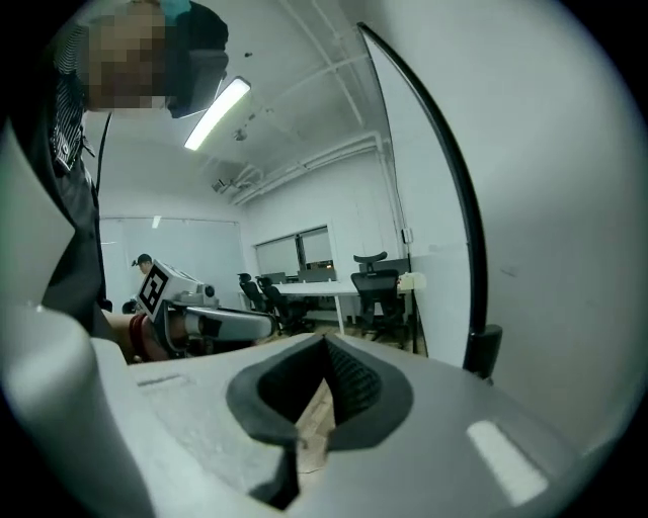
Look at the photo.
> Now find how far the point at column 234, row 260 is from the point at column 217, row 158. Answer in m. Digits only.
2.3
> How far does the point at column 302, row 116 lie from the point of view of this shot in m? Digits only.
2.1
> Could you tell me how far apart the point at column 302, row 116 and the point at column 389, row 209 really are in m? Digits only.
2.2
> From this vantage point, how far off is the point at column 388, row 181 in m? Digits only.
2.1
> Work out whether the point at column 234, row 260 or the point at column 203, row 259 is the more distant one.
point at column 234, row 260
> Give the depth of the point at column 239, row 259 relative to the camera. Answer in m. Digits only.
3.4
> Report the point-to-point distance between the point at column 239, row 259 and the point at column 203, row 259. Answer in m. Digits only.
0.9
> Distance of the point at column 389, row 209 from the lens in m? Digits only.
2.2
